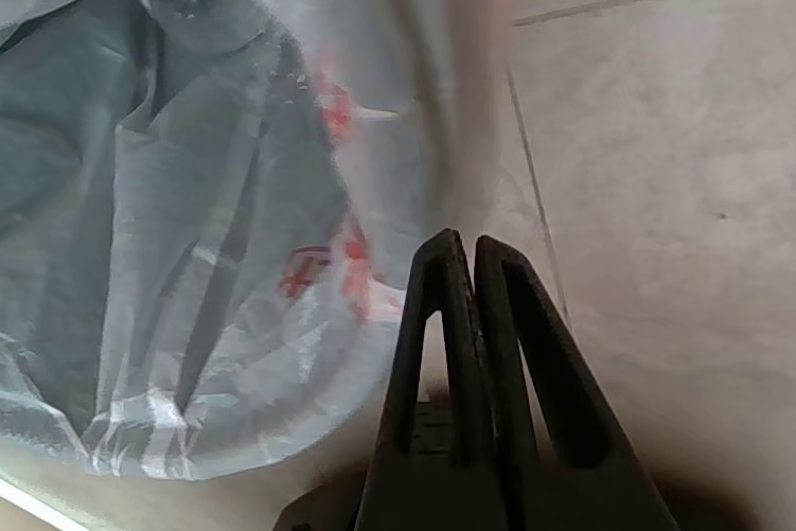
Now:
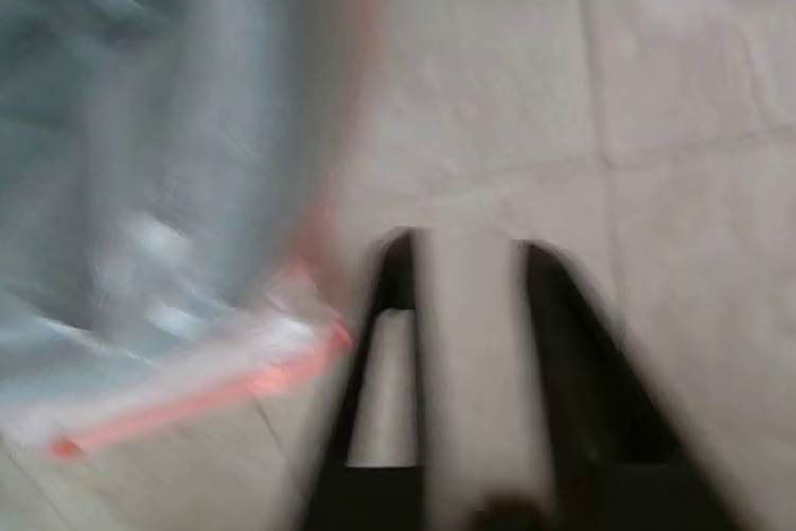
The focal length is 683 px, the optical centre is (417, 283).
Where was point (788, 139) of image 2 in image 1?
out of view
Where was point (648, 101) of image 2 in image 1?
out of view
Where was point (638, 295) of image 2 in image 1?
[553, 178]
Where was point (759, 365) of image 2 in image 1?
[690, 254]
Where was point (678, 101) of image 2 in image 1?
out of view
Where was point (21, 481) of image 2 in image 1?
hidden
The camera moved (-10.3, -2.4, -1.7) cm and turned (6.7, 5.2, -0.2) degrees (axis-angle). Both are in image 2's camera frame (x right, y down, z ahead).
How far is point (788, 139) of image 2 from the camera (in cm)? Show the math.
Match in image 1: out of view, so can't triangulate
Estimated depth ≈ 38.7 cm
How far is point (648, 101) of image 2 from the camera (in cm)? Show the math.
Match in image 1: out of view, so can't triangulate
Estimated depth ≈ 38.9 cm
